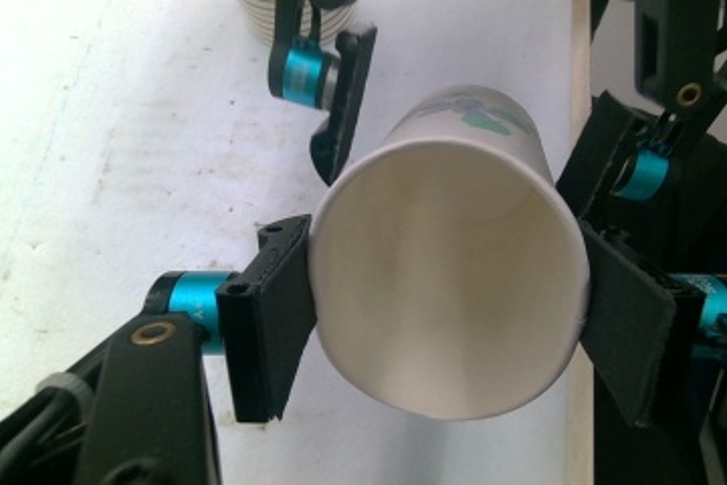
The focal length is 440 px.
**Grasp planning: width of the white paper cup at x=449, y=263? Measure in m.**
0.056 m

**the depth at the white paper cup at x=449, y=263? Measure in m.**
0.146 m

